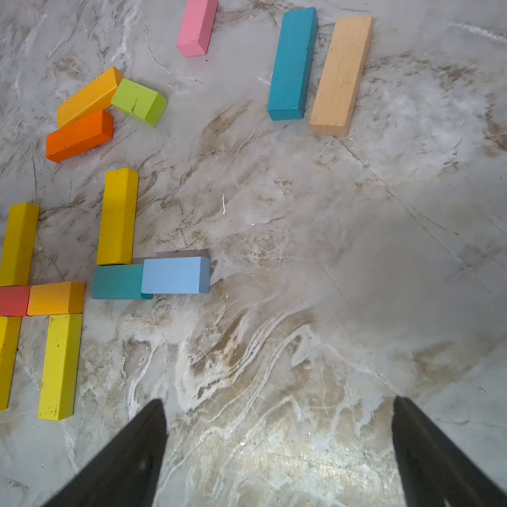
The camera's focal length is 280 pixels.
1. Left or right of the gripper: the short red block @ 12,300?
Left.
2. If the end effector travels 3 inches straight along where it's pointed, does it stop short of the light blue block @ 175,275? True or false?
True.
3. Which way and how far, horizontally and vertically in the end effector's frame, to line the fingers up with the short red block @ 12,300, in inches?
11.4 inches to the left; 3.6 inches down.
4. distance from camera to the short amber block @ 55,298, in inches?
Around 11.1 inches.
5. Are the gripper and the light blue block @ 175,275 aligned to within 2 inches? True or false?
False.
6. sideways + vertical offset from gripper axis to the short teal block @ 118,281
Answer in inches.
5.9 inches to the left; 2.0 inches down.
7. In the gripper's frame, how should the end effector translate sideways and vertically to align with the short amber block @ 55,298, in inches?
8.9 inches to the left; 3.0 inches down.
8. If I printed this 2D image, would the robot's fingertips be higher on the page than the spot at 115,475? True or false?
True.
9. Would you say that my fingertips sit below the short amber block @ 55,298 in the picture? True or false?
True.
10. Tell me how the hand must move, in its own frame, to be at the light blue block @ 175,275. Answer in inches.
3.5 inches to the left; 1.4 inches down; 5.6 inches forward.
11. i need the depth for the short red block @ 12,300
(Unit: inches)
Around 12.0 inches.
